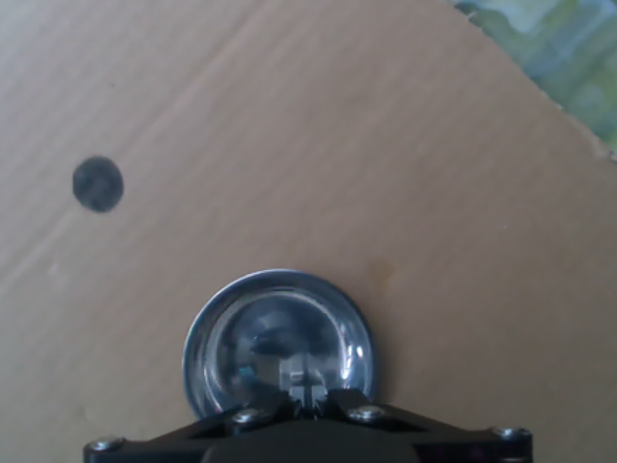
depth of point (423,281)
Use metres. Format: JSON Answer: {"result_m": 0.267}
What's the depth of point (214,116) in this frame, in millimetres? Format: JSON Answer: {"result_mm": 260}
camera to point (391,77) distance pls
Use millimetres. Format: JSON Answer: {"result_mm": 262}
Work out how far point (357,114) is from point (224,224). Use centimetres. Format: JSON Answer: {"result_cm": 7.2}
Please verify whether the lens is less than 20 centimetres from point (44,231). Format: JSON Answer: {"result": false}
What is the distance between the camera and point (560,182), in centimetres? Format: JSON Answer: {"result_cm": 26.7}
